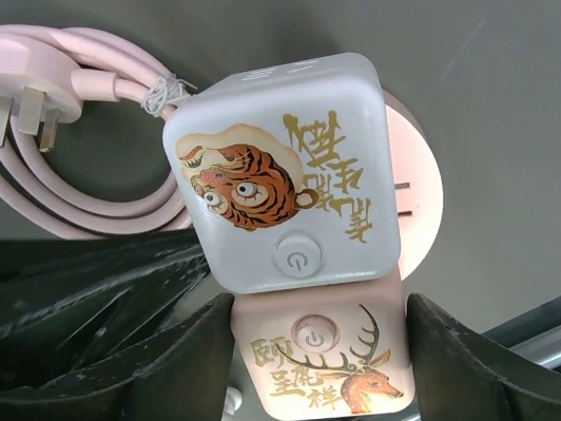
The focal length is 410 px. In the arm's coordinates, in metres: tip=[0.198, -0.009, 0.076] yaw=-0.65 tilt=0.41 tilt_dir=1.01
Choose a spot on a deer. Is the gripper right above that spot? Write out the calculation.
Deer: pixel (364, 381)
Where the gripper would land: (321, 301)
Gap right in the image ~ 0.016 m
Gap up in the image ~ -0.017 m
Image right, in the arm's axes = (cos(yaw), sin(yaw)) = (cos(-0.65), sin(-0.65)) = (0.796, -0.605)
Image up, in the arm's axes = (-sin(yaw), cos(yaw)) = (0.605, 0.796)
Move = gap right * image right + gap up * image up = 0.016 * (0.796, -0.605) + (-0.017) * (0.605, 0.796) = (0.002, -0.023) m
Goal = tip + move = (0.198, -0.009) + (0.002, -0.023) = (0.200, -0.032) m
Distance to move = sqrt(0.002**2 + (-0.023)**2) = 0.023 m
Lined up (within 0.02 m)? 0.023 >= 0.02, so no
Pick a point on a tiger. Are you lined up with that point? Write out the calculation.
Tiger: pixel (244, 186)
Where the gripper would land: (321, 301)
Gap right in the image ~ -0.020 m
Gap up in the image ~ 0.049 m
Image right, in the arm's axes = (cos(yaw), sin(yaw)) = (cos(-0.65), sin(-0.65)) = (0.796, -0.605)
Image up, in the arm's axes = (-sin(yaw), cos(yaw)) = (0.605, 0.796)
Move = gap right * image right + gap up * image up = -0.020 * (0.796, -0.605) + 0.049 * (0.605, 0.796) = (0.014, 0.051) m
Goal = tip + move = (0.198, -0.009) + (0.014, 0.051) = (0.212, 0.042) m
Distance to move = sqrt(0.014**2 + 0.051**2) = 0.053 m
Lined up (within 0.02 m)? 0.053 >= 0.02, so no
